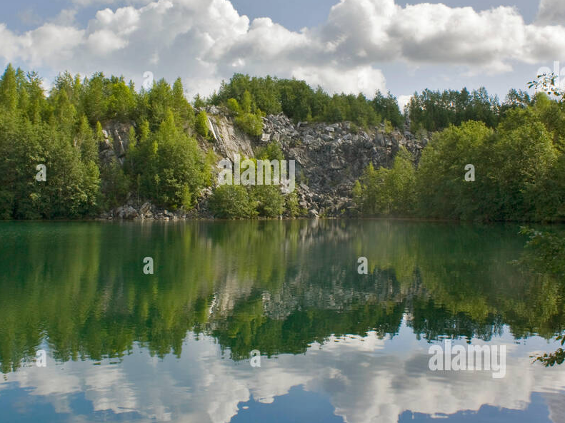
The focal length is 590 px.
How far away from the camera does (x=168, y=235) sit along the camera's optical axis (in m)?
61.1

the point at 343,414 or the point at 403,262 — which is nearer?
the point at 343,414

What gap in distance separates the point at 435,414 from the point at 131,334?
9.08 m

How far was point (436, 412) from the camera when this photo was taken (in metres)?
11.0

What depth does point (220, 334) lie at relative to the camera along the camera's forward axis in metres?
17.0

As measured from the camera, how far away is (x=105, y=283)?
1001 inches

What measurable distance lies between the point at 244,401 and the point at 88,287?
14.9m

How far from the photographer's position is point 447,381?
1291 centimetres

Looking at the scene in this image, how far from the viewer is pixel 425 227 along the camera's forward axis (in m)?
77.0

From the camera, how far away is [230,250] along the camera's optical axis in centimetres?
4464

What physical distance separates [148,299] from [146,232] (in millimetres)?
45178

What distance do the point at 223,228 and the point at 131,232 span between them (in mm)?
17681

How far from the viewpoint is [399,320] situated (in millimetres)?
19345

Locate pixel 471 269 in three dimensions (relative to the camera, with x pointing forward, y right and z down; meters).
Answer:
(32.27, 10.21, 3.13)

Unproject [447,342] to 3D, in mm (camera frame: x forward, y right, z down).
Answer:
(16517, 4559, 3642)

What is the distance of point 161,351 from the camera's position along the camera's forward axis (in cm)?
1494

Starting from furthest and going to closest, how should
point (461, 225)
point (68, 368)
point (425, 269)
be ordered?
point (461, 225)
point (425, 269)
point (68, 368)

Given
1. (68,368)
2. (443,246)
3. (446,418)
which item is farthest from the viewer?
(443,246)

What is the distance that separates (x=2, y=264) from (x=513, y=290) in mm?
25717

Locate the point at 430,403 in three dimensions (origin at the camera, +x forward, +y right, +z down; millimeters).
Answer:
(11490, 2842, 3706)

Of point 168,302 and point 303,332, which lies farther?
point 168,302

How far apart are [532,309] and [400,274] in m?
9.76

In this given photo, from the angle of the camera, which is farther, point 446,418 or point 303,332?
point 303,332
